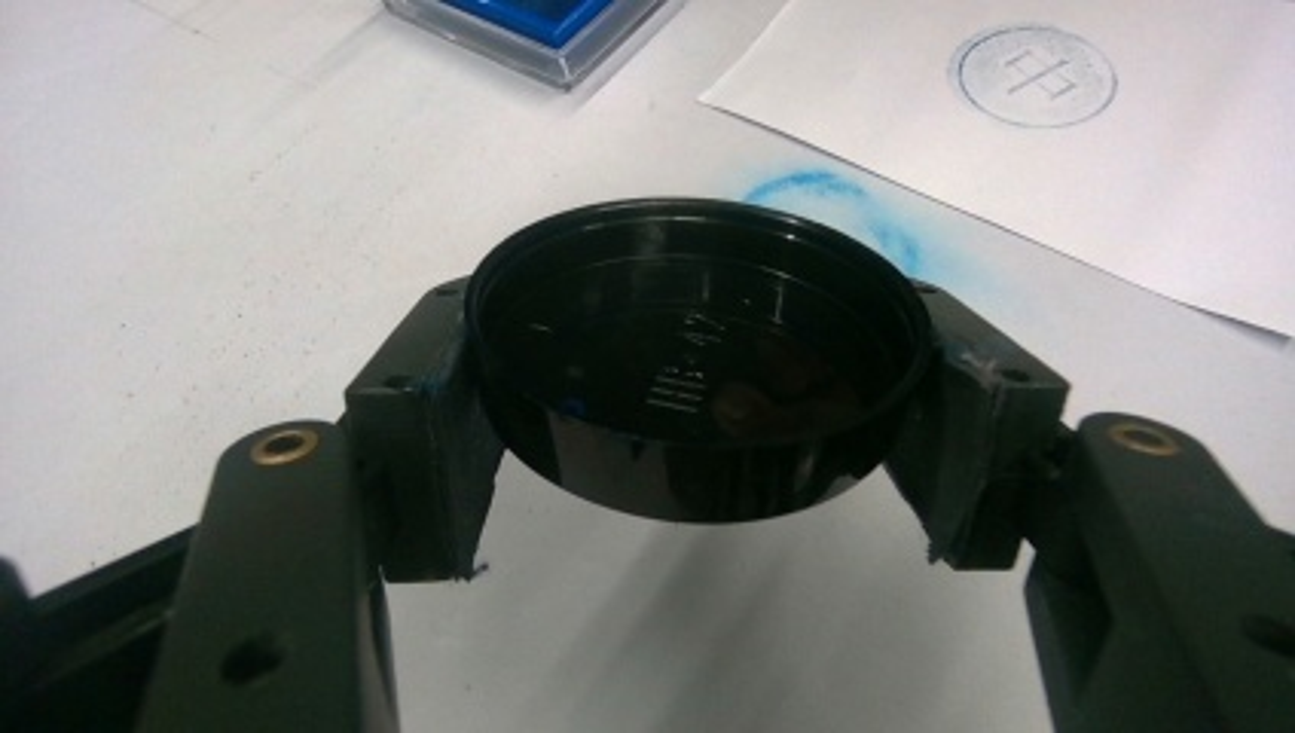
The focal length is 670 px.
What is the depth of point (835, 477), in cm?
6.2
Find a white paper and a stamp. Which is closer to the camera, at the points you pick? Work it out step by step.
White paper: at (1149, 187), depth ~ 15.8 cm
Stamp: at (1030, 74), depth ~ 18.0 cm
Depths: 15.8 < 18.0
Answer: white paper
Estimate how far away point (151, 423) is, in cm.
16.2
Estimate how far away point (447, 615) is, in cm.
13.2
